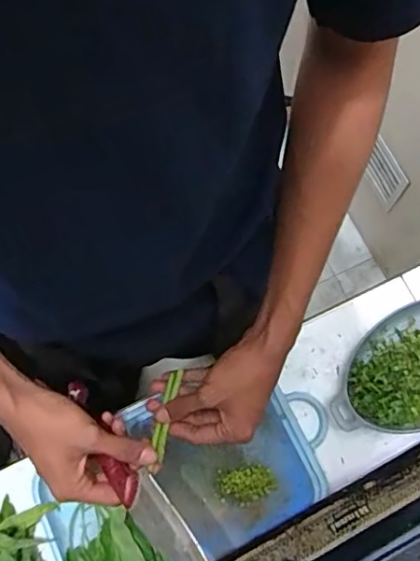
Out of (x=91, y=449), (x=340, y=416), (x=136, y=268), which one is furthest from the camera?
(x=340, y=416)

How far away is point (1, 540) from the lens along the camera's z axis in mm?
592

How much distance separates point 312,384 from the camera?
645 mm

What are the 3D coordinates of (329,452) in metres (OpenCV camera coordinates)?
(0.141, 0.203, 0.627)

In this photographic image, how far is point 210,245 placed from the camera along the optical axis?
336 mm

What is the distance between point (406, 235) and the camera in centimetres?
116.3

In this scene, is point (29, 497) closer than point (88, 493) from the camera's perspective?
No

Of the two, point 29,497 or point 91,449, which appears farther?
point 29,497

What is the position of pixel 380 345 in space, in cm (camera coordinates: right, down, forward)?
(21.0, 8.0, 64.2)

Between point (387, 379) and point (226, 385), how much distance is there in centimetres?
24.1

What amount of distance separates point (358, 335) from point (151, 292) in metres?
0.362

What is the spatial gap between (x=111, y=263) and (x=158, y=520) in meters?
0.251

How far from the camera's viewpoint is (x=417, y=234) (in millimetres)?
1110

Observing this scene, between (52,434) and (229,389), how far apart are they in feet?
0.500

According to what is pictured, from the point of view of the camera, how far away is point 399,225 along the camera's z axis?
1.181 meters

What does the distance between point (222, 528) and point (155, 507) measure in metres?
0.152

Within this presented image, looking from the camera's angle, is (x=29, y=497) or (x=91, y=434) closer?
(x=91, y=434)

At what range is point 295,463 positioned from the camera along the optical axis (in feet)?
1.980

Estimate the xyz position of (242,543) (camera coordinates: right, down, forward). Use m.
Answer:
(0.035, 0.282, 0.578)

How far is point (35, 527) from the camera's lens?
2.057 ft

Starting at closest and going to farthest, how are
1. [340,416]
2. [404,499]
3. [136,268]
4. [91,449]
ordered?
[136,268] → [91,449] → [404,499] → [340,416]

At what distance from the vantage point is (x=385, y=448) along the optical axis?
0.621 meters

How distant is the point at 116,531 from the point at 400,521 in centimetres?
30.6
